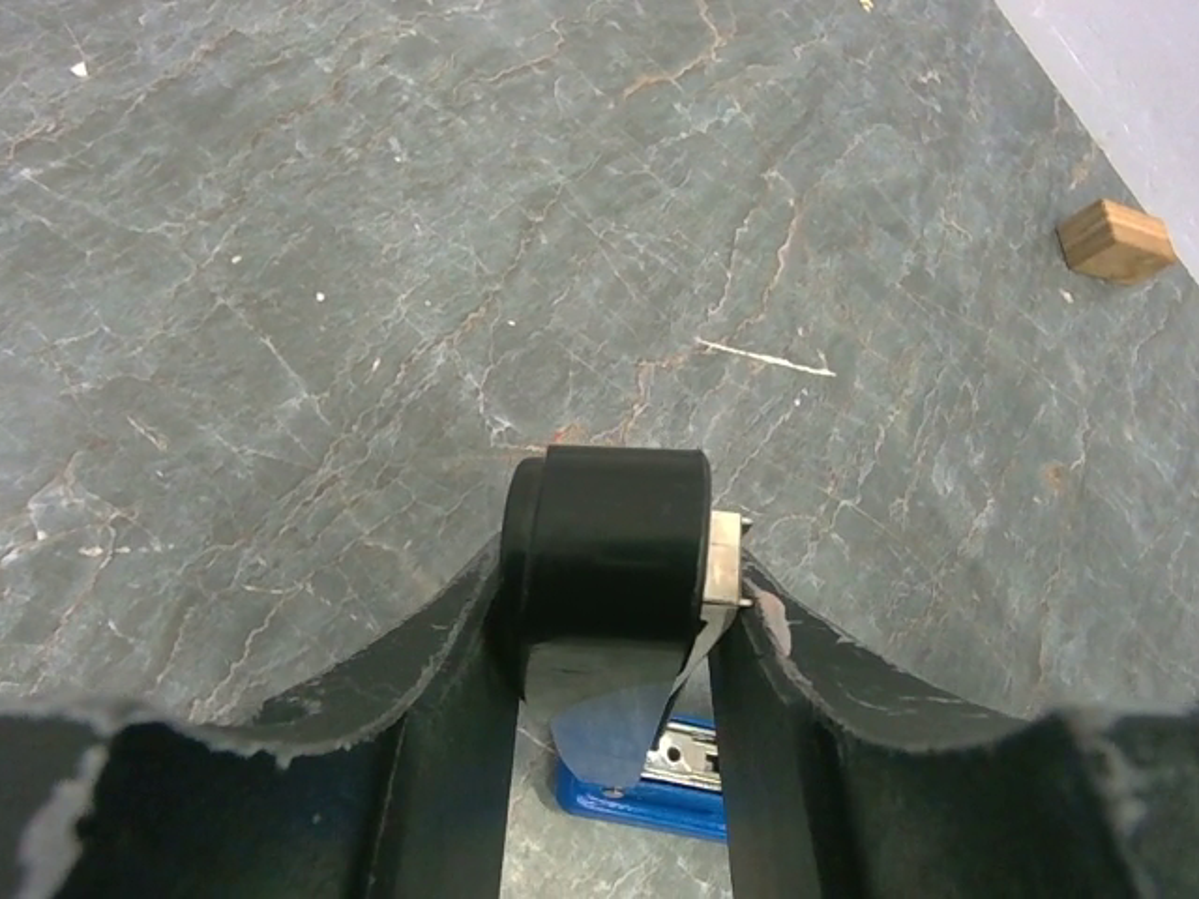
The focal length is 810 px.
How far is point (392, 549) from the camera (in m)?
0.236
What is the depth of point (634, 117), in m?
0.344
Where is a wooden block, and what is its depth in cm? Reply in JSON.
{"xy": [1119, 251], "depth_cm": 45.1}
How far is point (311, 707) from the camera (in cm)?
7.5
